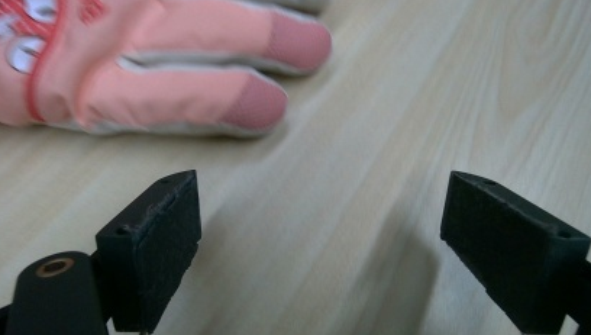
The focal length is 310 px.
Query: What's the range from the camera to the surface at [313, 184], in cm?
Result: 11.5cm
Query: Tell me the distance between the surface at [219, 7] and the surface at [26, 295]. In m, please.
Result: 0.097m
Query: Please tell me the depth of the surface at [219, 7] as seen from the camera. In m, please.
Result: 0.108m
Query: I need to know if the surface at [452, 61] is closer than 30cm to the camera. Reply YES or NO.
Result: YES
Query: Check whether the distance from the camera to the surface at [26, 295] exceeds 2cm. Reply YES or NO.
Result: YES
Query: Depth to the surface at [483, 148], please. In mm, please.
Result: 125mm
